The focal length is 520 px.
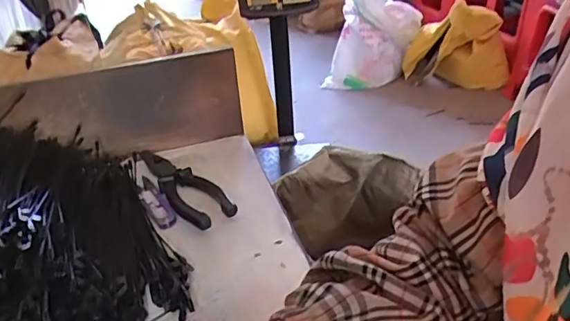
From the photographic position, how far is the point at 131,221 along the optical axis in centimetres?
50.5

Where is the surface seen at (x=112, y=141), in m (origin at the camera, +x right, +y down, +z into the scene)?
(-0.205, -0.023, 0.618)

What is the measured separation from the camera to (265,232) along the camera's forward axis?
1.631 ft

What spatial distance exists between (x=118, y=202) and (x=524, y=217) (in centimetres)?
38.5

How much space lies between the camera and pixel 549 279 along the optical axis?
282 millimetres

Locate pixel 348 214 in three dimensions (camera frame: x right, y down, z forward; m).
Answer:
(0.114, 0.095, 0.925)

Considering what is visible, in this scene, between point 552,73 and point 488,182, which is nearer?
point 552,73

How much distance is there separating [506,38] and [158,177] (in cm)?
252.5

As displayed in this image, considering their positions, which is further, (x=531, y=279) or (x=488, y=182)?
(x=488, y=182)

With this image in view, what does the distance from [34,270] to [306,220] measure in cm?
58.4

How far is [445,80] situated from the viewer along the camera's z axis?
254.4 centimetres

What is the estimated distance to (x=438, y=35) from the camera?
2458mm

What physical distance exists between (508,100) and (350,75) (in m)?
0.77

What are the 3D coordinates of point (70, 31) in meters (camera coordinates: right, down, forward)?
(-0.651, -0.391, 1.579)

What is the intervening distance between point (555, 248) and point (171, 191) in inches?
15.05

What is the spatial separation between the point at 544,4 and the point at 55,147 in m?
2.27

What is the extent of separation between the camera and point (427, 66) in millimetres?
2522

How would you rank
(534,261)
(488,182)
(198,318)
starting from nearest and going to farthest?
(534,261), (488,182), (198,318)

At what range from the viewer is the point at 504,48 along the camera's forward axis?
252.0 cm

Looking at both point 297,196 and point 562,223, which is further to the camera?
point 297,196

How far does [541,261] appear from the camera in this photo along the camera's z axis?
286 millimetres

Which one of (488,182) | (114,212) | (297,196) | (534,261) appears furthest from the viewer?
(297,196)

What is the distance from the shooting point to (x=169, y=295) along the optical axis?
417 mm
